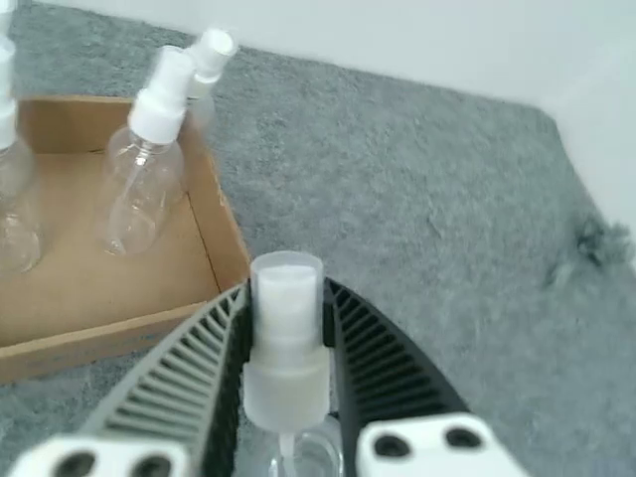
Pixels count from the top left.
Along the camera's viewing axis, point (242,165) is 39.8 cm out.
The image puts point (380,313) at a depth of 11.3 cm.
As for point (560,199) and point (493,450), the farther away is point (560,199).
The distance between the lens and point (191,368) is 9.4 cm.
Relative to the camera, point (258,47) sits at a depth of 46.2 cm.
